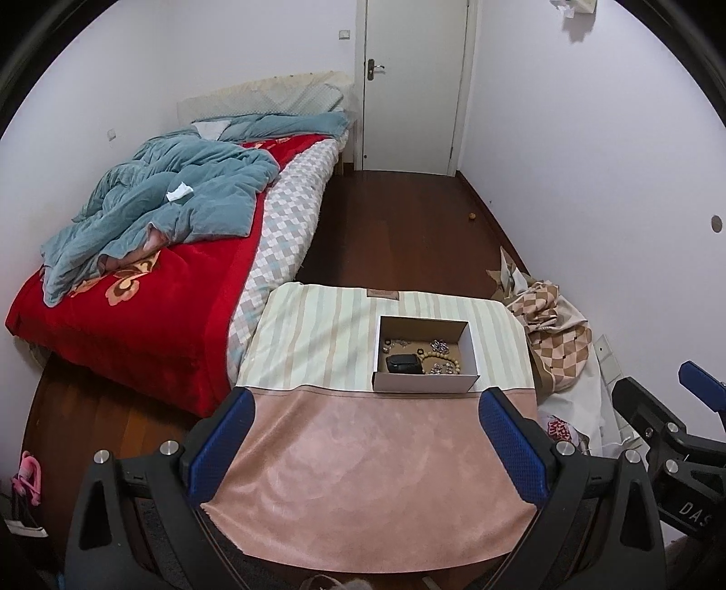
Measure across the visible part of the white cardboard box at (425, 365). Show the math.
Real size ≈ 14.1 cm
Edge pixels: (424, 393), (427, 318)
Size in the image = √((427 - 424)² + (393 - 318)²) = 75 px
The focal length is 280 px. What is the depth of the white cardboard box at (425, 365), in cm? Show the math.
Depth = focal length · real size / size in the image = 280 · 14.1 / 75 = 52.6 cm
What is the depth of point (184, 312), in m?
0.518
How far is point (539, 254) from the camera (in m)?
1.194
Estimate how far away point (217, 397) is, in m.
0.550
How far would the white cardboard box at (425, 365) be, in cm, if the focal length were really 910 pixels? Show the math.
Depth = focal length · real size / size in the image = 910 · 14.1 / 75 = 171.1 cm
